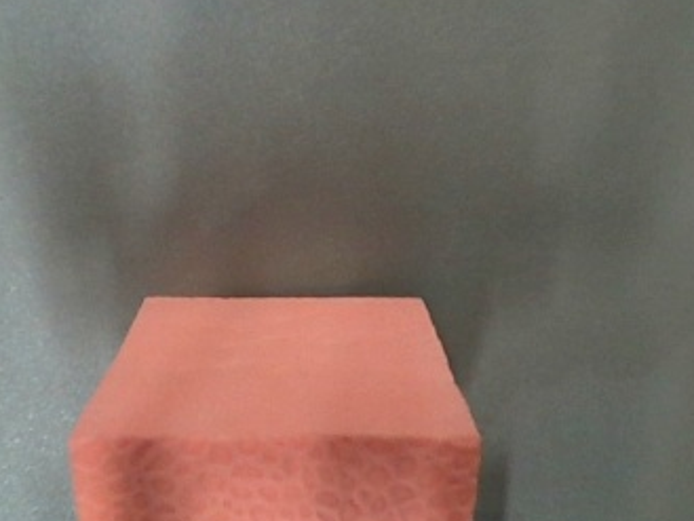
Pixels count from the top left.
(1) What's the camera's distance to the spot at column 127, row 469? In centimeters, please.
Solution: The depth is 11.3 cm.
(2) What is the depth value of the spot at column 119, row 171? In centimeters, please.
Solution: I'd say 16.2 cm.
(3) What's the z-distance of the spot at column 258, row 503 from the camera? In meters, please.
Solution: The camera is 0.117 m from the spot at column 258, row 503.
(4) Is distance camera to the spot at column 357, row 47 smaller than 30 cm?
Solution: yes
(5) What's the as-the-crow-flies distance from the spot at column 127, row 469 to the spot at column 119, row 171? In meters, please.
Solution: 0.070 m or so.
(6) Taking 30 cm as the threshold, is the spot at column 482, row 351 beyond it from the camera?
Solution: no
